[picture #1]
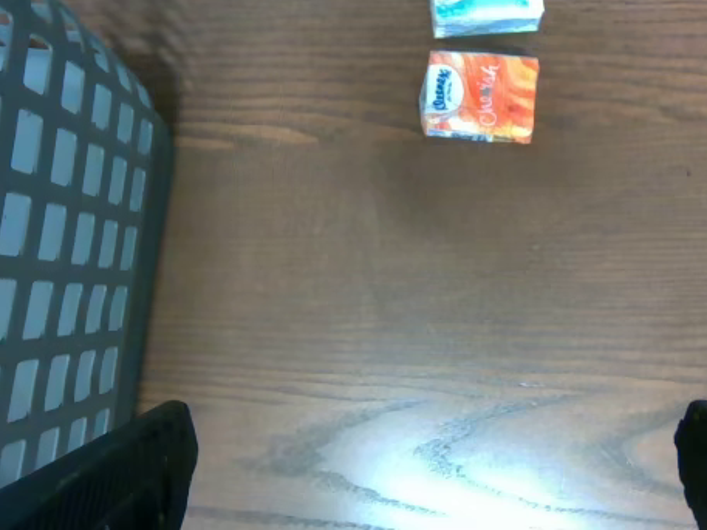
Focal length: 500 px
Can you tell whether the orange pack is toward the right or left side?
right

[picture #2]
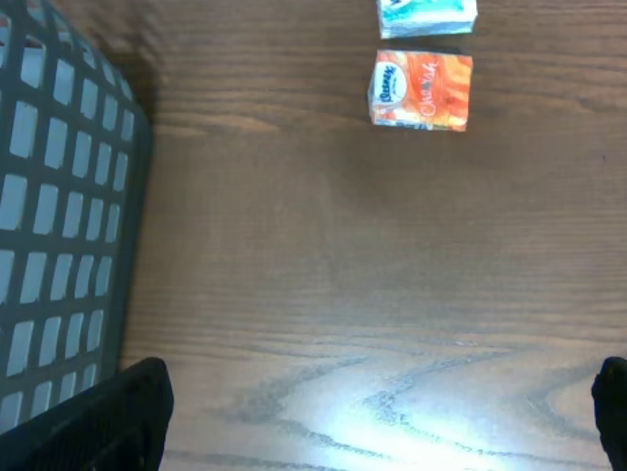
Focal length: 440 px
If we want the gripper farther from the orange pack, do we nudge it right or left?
left

